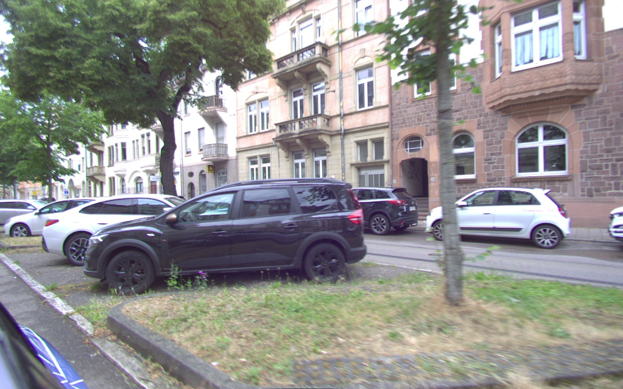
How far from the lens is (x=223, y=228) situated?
472cm

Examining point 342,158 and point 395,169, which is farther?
point 342,158

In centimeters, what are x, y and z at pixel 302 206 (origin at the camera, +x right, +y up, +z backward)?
(-7, -20, -500)

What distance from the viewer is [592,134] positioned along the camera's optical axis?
10765mm

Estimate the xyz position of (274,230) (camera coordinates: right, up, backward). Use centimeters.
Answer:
(-48, -54, -484)

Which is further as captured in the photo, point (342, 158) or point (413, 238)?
point (342, 158)

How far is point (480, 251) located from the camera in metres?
7.82

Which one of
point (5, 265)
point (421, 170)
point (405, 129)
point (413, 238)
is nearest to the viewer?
point (5, 265)

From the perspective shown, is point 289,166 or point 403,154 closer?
point 403,154

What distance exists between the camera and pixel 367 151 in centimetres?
1782

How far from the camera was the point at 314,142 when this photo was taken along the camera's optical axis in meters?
18.5

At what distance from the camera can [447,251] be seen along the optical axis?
9.28 metres

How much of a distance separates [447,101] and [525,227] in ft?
22.1

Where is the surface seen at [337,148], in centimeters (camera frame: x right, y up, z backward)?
(164, 232, -1738)

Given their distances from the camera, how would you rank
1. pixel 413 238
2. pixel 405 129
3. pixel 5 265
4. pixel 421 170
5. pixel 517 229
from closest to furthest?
pixel 5 265 < pixel 517 229 < pixel 413 238 < pixel 405 129 < pixel 421 170

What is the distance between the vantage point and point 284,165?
20073mm

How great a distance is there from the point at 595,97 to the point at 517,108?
2.17 m

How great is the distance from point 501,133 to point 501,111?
84 cm

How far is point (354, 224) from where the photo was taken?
16.6 ft

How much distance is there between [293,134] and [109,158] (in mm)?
33430

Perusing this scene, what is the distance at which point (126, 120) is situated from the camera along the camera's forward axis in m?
10.9

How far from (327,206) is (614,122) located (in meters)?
11.3

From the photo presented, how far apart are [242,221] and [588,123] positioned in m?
12.3
